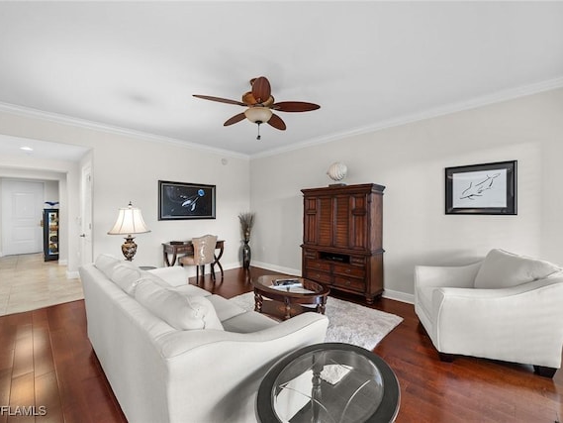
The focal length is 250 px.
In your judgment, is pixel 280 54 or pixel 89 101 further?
pixel 89 101

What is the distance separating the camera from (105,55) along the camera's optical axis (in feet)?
7.38

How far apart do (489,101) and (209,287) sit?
4.59 m

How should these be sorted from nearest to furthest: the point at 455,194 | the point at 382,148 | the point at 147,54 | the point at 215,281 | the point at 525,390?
1. the point at 525,390
2. the point at 147,54
3. the point at 455,194
4. the point at 382,148
5. the point at 215,281

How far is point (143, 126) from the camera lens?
13.2ft

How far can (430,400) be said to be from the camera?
5.48 feet

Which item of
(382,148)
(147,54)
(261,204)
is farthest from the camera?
(261,204)

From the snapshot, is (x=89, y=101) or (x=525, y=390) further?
(x=89, y=101)

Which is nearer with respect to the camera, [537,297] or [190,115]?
[537,297]

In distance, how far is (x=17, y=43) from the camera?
2.10m

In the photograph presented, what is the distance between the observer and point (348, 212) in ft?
11.8

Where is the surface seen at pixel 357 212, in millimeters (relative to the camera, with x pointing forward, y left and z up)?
(3508, -1085, -15)

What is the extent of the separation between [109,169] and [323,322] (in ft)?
13.5

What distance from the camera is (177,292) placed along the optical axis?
138 centimetres

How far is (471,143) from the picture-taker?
293 cm

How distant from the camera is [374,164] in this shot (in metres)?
3.82

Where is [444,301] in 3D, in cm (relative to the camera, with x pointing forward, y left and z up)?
(198, -133, -73)

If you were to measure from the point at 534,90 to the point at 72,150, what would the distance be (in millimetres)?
6158

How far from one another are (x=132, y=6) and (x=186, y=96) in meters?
1.29

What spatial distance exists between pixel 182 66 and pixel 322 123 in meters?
2.06

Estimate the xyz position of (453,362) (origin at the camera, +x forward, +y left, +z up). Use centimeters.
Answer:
(207, -147, -128)

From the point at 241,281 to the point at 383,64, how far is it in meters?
3.78

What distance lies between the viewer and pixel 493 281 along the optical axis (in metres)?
2.19
